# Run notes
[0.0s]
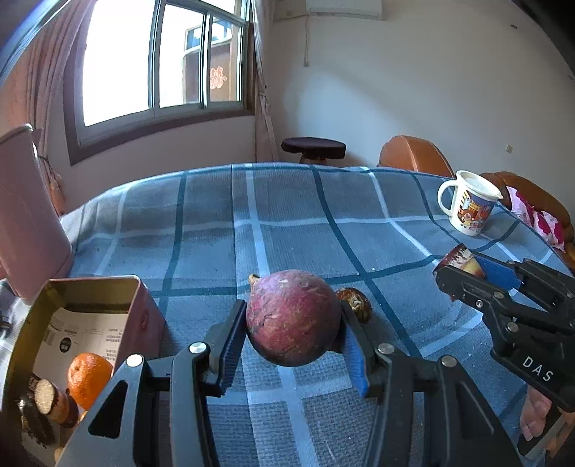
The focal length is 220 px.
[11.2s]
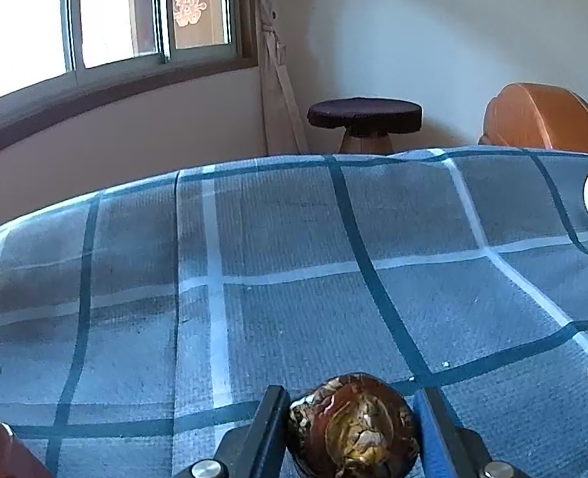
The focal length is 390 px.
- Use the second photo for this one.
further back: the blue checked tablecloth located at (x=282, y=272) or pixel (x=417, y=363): the blue checked tablecloth located at (x=282, y=272)
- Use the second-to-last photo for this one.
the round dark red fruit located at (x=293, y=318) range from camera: 8cm
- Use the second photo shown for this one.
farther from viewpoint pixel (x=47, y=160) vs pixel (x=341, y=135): pixel (x=341, y=135)
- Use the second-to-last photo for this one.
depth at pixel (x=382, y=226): 31cm
